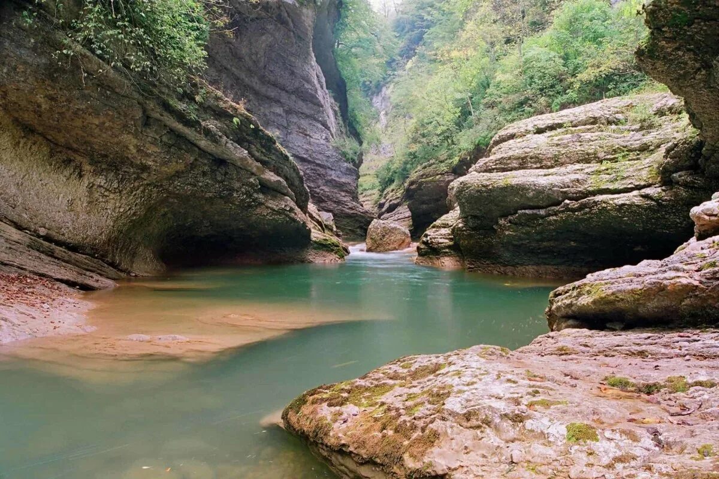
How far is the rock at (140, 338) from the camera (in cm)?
437.7
